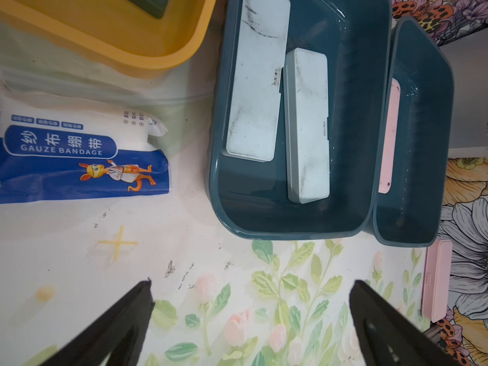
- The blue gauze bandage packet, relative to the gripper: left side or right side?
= left
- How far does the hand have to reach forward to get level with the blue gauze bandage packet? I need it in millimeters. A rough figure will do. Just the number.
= 79
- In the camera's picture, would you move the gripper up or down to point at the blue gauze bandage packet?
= up
